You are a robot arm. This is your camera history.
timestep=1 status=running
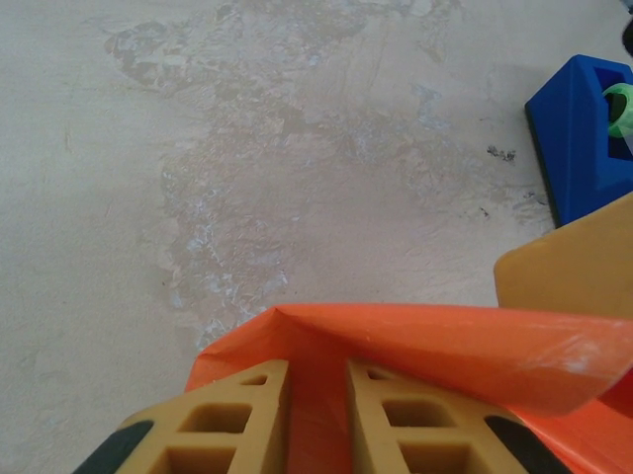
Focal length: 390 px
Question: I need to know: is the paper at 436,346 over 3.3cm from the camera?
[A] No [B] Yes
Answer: [B]

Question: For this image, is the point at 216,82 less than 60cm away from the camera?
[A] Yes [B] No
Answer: [A]

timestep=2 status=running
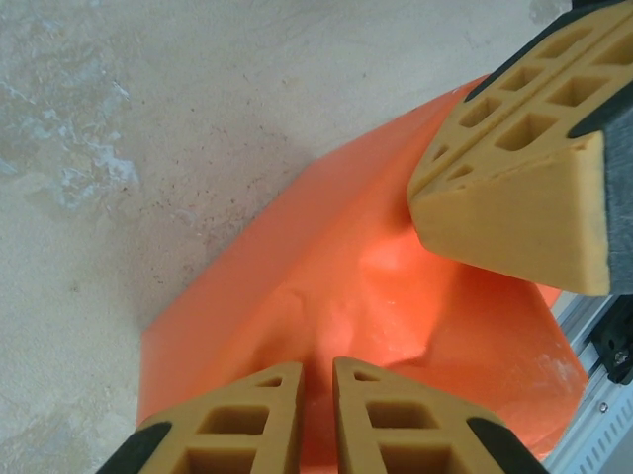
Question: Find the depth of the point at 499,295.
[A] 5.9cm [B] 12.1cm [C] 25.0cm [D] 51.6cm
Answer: [B]

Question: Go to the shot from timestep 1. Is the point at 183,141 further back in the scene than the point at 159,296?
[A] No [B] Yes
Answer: [B]

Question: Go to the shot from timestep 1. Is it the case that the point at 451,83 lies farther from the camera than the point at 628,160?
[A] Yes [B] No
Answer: [A]

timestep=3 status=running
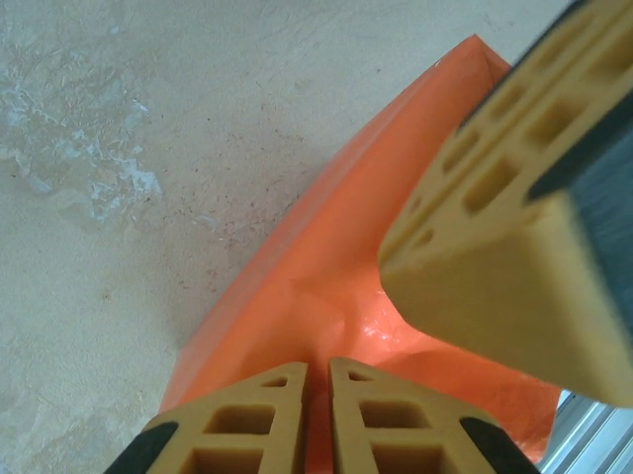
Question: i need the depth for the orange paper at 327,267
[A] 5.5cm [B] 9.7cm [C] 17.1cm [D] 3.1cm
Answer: [B]

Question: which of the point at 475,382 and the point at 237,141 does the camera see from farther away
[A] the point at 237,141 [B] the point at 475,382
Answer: [A]

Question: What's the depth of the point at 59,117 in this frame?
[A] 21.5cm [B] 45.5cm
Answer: [A]

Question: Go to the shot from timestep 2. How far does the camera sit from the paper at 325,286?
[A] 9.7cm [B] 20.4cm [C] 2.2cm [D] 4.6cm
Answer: [A]

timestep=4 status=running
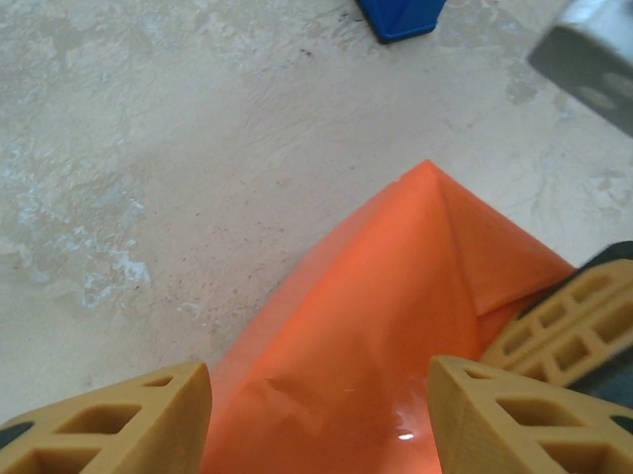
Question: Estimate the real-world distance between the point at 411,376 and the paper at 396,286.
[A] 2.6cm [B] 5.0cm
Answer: [A]

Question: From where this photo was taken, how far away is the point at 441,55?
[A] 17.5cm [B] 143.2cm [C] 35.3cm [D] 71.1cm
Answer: [C]

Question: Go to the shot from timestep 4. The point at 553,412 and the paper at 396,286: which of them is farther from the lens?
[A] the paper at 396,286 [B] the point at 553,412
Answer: [A]

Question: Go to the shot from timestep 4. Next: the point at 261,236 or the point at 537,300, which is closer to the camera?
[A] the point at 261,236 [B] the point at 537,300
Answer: [B]

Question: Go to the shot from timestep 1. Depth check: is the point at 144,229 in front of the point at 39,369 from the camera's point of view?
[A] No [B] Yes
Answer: [A]

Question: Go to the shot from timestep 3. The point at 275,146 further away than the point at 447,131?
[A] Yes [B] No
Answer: [A]

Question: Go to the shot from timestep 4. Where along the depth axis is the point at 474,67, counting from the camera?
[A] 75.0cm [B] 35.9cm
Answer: [B]

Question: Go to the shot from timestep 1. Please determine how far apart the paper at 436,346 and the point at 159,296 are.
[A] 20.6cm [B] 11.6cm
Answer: [A]

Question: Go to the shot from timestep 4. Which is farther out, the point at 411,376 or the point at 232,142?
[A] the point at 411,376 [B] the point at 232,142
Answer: [B]

